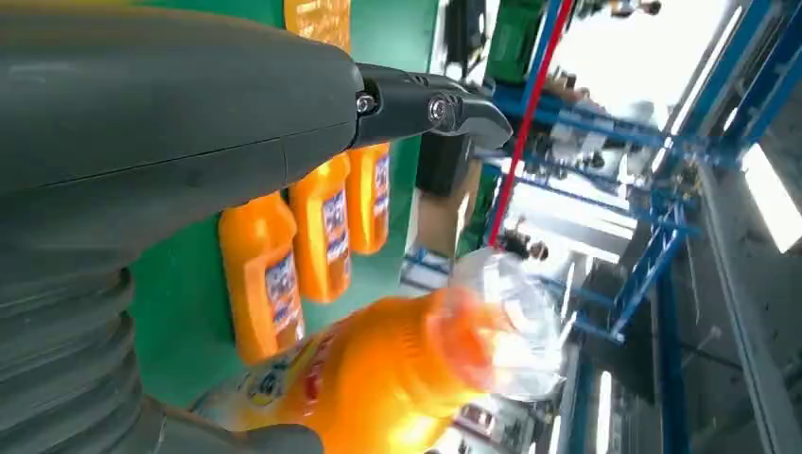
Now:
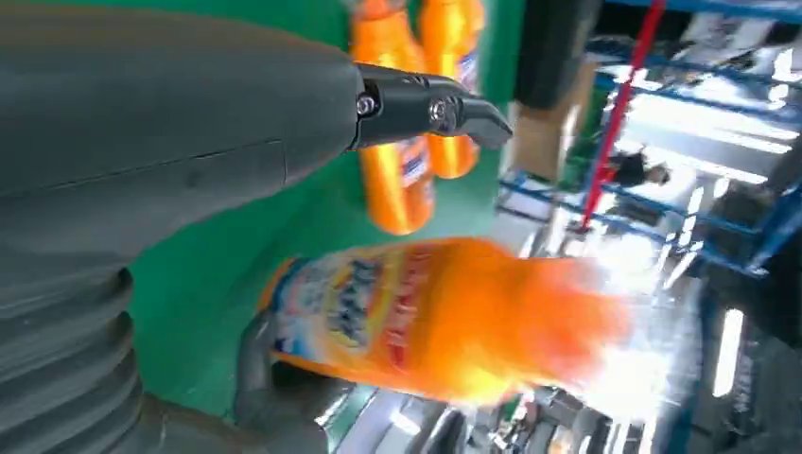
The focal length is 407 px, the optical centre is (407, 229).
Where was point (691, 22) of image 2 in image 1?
[553, 129]
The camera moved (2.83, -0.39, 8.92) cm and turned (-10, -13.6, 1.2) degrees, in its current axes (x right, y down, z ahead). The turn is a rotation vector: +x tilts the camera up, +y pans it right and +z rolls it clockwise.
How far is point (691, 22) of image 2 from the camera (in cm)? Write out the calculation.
Same point in image 1: (553, 129)
Lens distortion: small
Corrected for the turn = (553, 129) rotated by (10, 13.6, -1.2) degrees = (687, 25)
Parallax in x = 687 − 691 = -4 px, too small to triangulate
Depth ≈ 201.5 cm
